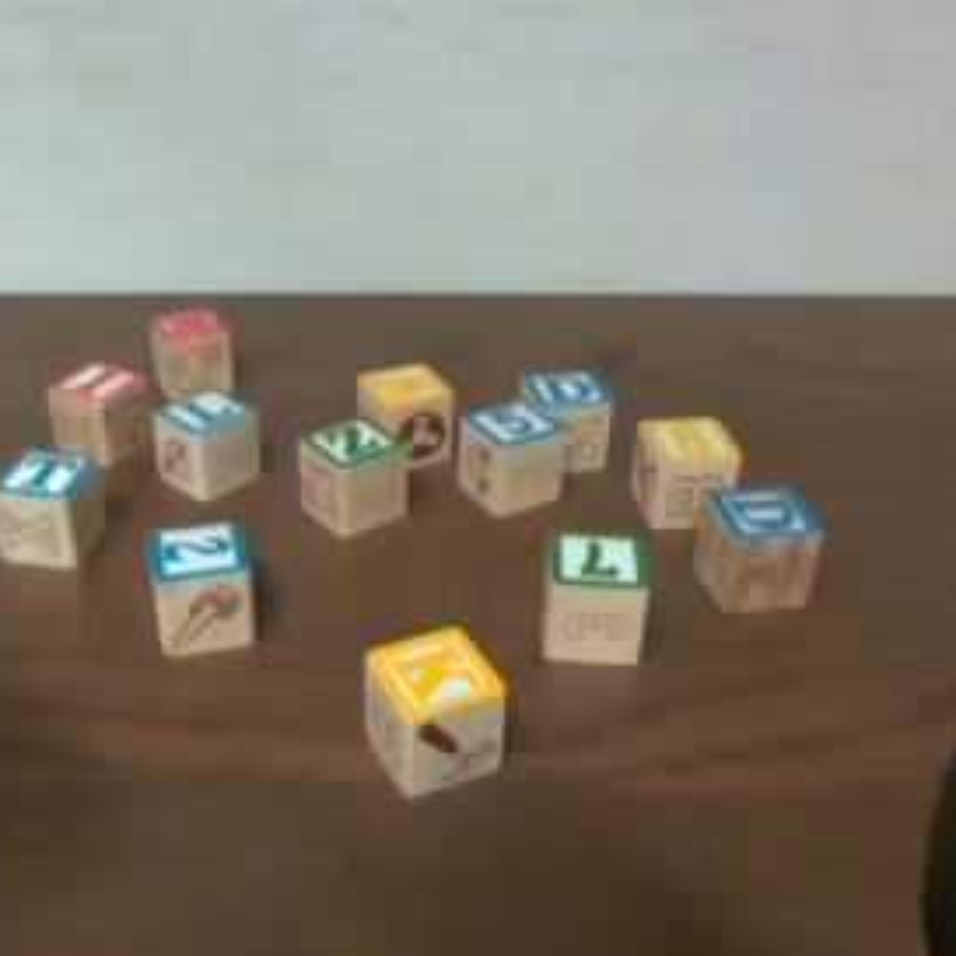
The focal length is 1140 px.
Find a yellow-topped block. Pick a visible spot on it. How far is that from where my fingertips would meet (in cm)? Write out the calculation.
Where the fingertips would meet: at (343, 927), depth ≈ 9.5 cm
Yellow-topped block: at (432, 709), depth ≈ 30.2 cm
Ahead = object depth - fingertip depth = 30.2 - 9.5 = 20.7 cm
Right of the fingertips ≈ 2.3 cm
Down from the fingertips ≈ 1.8 cm
Total distance = √(ahead² + right² + down²) = √(20.7² + 2.3² + 1.8²) = 20.9 cm
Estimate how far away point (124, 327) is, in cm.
58.1
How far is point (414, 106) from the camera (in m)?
0.563
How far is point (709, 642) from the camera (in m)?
0.371
